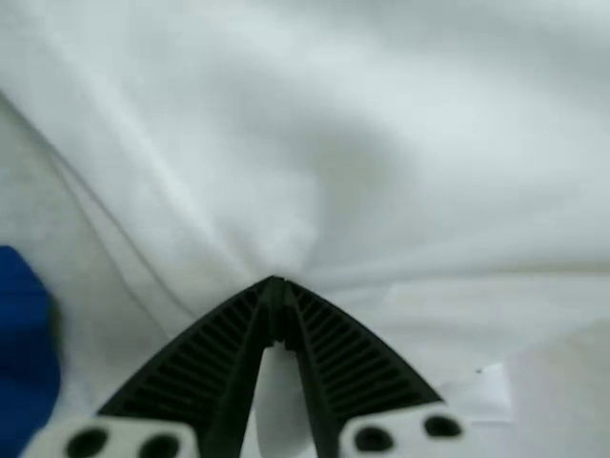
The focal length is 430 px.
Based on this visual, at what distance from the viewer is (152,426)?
0.079 meters

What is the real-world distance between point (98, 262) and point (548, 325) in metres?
0.126

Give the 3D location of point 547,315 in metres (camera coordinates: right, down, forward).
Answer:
(0.067, 0.024, 0.119)

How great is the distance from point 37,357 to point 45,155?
5.4 centimetres

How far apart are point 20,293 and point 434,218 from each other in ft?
0.346

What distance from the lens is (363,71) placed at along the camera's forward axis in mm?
104

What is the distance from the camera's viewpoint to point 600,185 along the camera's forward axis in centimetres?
10.8

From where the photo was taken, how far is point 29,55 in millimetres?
106

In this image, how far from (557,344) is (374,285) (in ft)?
0.175

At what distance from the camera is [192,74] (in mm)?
104

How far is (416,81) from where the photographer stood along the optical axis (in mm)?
104

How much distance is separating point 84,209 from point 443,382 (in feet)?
0.363

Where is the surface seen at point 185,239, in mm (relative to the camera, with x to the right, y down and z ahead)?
(-36, 3, 130)

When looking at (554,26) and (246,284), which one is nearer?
(554,26)

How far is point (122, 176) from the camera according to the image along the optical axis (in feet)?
0.364

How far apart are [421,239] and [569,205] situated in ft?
0.126

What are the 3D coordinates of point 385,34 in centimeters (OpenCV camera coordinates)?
(1.9, -4.6, 10.1)

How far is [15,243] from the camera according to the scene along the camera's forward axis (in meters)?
0.119

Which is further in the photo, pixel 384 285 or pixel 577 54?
pixel 384 285

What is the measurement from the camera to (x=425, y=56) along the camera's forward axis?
0.338 feet
